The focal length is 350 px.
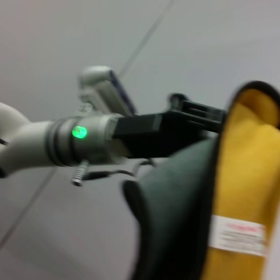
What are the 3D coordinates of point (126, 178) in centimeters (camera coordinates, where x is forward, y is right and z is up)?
(74.2, -2.8, -8.1)

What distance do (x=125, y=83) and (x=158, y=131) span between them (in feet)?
1.500

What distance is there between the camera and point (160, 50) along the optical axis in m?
0.756

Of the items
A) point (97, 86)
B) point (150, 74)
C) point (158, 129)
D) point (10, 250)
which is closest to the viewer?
point (158, 129)

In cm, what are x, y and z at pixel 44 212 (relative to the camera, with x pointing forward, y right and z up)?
(66.6, -17.8, -13.6)

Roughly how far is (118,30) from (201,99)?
0.239 m

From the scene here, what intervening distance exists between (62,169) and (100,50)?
0.246 meters

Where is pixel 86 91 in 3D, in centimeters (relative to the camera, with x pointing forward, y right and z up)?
(39.3, -6.0, 5.4)

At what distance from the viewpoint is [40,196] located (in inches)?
26.10

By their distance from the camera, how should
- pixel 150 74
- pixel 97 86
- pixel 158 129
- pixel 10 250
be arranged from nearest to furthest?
1. pixel 158 129
2. pixel 97 86
3. pixel 10 250
4. pixel 150 74

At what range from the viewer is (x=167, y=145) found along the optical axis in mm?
300

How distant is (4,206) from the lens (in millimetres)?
636

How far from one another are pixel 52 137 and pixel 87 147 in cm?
4.4

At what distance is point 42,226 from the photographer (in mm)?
664

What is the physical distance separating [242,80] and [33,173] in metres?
0.518

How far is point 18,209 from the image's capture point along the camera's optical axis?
25.43 inches

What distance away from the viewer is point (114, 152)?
1.085ft

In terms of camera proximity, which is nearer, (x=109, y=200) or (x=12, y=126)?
(x=12, y=126)

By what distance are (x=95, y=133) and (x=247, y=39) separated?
0.635m

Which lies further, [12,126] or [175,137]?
[12,126]

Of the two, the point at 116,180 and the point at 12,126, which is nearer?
the point at 12,126

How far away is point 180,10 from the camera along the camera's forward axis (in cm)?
76.8

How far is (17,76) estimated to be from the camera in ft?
2.115
